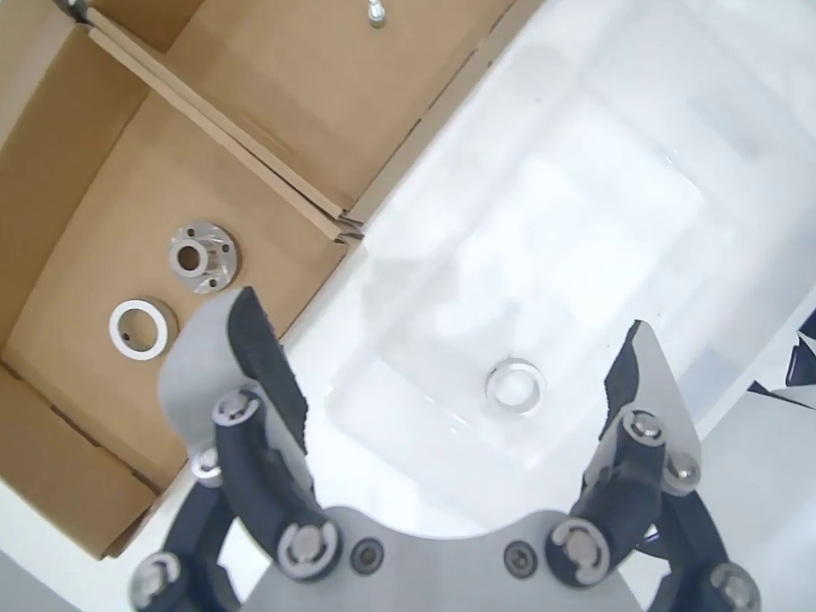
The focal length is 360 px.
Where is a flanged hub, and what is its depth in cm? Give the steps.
Position in the image: (200, 257)
Edges: (181, 280), (228, 233)
Apparent span = sqrt((228 - 181)^2 + (280 - 233)^2) = 66 px
Physical span: about 4.9 cm
Depth = focal length * physical span / apparent span = 360 * 4.9 / 66 = 26.7 cm
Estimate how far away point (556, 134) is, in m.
0.277
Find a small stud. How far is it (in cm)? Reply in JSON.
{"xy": [376, 12], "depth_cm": 24.9}
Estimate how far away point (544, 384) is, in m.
0.290
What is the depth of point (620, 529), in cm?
6.5
